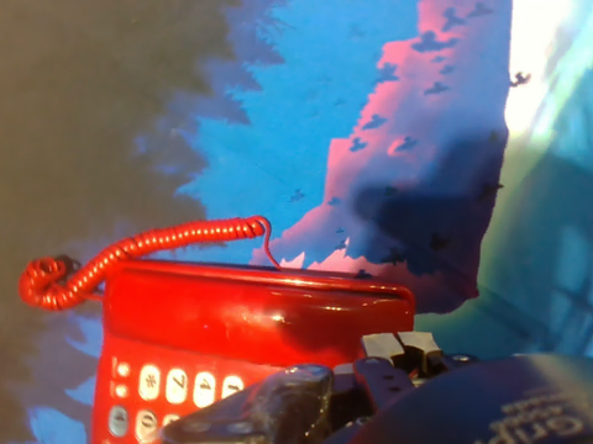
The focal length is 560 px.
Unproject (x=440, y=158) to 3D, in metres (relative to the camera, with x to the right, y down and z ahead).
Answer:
(0.103, -0.046, 0.401)

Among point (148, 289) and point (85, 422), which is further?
point (85, 422)

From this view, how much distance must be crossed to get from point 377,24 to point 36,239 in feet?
0.918

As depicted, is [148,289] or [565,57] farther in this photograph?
[565,57]

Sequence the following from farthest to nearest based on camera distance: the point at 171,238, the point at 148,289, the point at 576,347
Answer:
the point at 576,347 → the point at 171,238 → the point at 148,289

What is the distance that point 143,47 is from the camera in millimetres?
382

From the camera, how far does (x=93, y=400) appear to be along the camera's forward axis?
1.315 feet

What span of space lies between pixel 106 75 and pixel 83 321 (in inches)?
6.75

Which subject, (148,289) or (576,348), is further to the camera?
(576,348)

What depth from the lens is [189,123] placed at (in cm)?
38.9

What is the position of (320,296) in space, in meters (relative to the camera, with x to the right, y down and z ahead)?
(0.015, 0.046, 0.346)

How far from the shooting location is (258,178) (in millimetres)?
395

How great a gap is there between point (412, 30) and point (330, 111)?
0.080 m

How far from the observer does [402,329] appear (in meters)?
0.342

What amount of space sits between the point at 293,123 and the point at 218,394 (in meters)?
0.190

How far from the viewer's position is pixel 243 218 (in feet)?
1.283

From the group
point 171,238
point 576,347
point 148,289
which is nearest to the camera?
point 148,289

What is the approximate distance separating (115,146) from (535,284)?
0.318 metres

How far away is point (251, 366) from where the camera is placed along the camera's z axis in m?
0.359

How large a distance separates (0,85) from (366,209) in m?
0.263

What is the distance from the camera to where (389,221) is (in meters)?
0.403

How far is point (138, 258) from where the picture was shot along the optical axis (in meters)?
0.387

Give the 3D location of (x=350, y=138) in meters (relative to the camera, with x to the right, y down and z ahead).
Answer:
(0.038, -0.059, 0.396)
